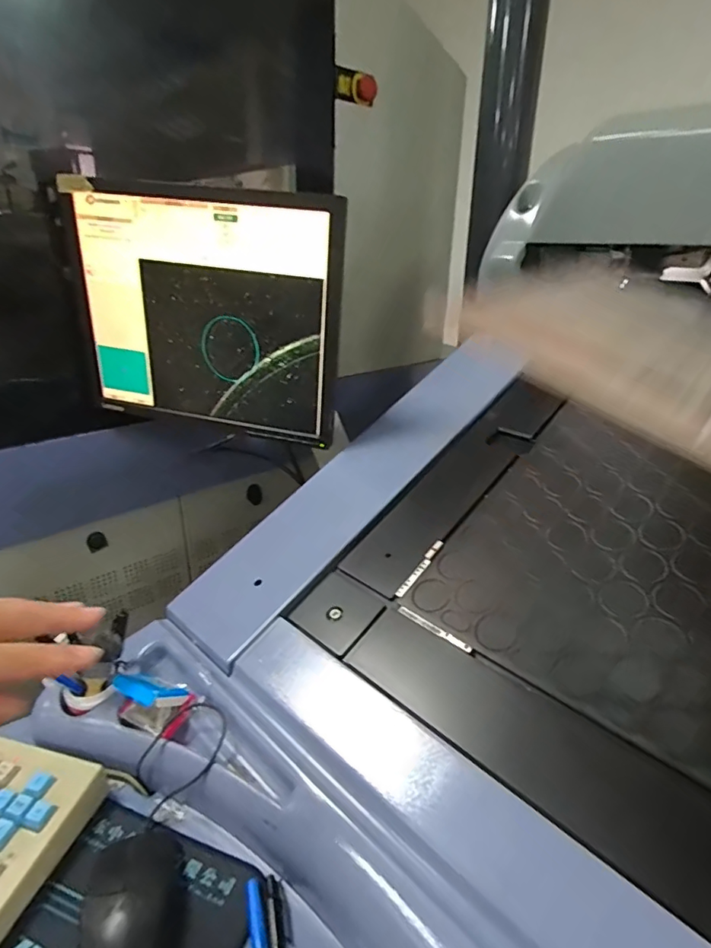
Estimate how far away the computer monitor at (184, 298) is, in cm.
70.2
